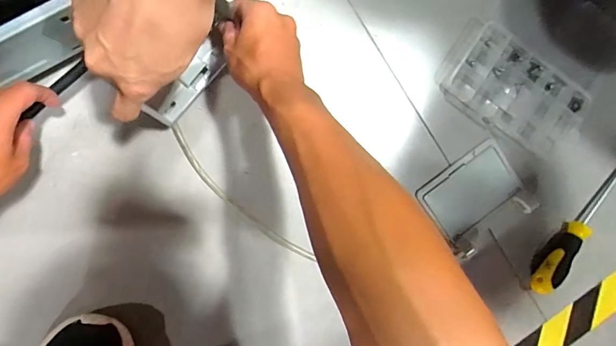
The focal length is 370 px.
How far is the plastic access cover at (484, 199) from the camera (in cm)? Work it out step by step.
Opposite edges: (438, 226), (516, 173)
Actual span ≈ 11.8 cm
Span in the image = √((516 − 438)² + (226 − 173)²) = 94 px
Depth = focal length × actual span / span in the image = 370 × 11.8 / 94 = 46.4 cm
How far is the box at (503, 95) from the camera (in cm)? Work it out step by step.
Opposite edges: (452, 45), (574, 137)
Actual span ≈ 18.9 cm
Span in the image = √((574 − 452)² + (137 − 45)²) = 153 px
Depth = focal length × actual span / span in the image = 370 × 18.9 / 153 = 45.7 cm
